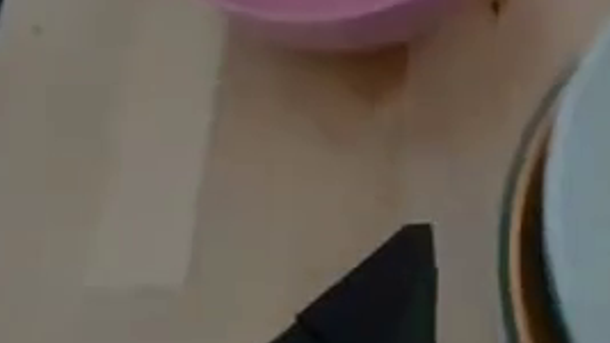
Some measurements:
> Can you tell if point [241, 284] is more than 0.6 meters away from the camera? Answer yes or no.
No
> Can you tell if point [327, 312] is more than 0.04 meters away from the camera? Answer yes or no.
Yes
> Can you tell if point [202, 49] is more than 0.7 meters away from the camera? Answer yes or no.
No
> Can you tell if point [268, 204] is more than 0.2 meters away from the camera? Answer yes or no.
Yes
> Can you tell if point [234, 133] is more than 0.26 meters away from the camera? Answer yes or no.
Yes
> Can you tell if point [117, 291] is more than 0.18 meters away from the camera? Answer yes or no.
Yes
